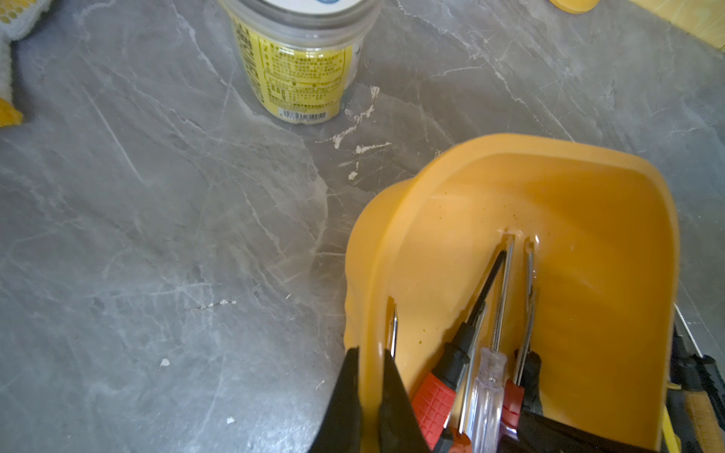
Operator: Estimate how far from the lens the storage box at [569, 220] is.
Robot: About 16.7 centimeters from the camera.
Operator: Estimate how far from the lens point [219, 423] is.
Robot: About 14.6 centimeters from the camera.
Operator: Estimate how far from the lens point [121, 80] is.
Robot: About 15.3 centimeters from the camera.
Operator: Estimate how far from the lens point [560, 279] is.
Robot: About 17.8 centimeters from the camera.
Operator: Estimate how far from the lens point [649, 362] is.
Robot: About 13.9 centimeters from the camera.
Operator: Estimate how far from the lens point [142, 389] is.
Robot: About 13.8 centimeters from the camera.
